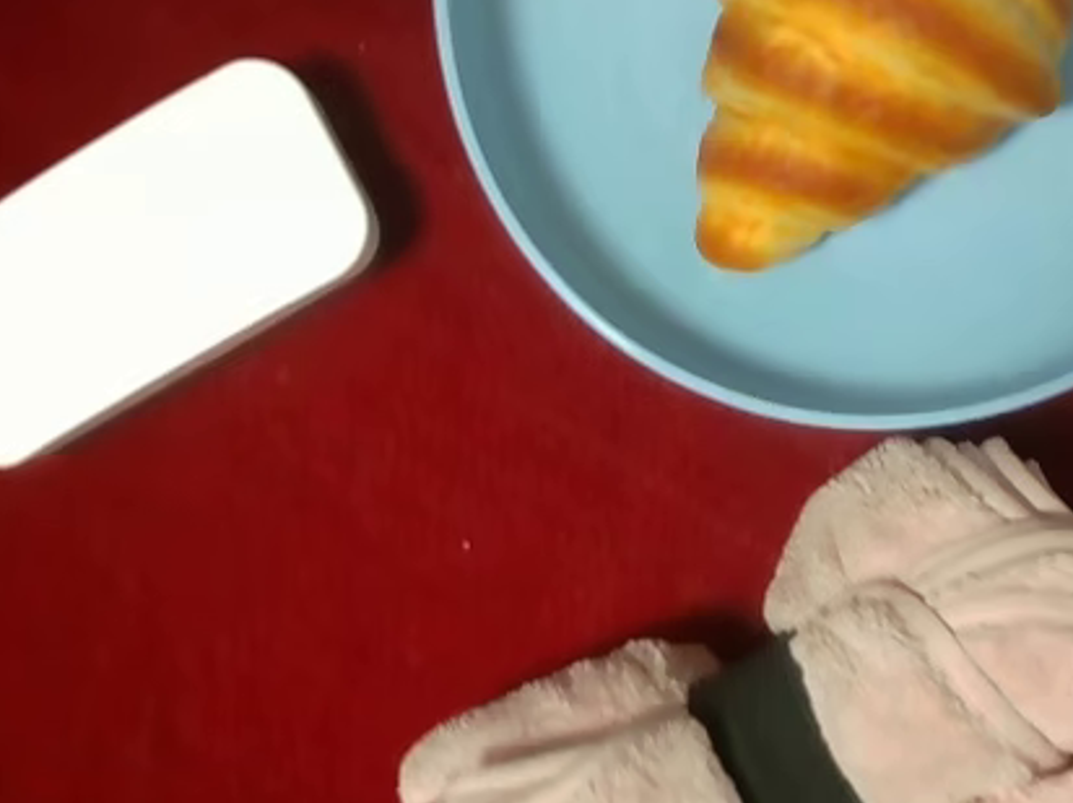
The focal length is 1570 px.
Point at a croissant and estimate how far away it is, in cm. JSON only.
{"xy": [895, 3], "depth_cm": 33.4}
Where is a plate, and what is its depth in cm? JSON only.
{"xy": [1063, 250], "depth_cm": 38.5}
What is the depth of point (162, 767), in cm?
45.7
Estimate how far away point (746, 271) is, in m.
0.396
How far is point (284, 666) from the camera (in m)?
0.449
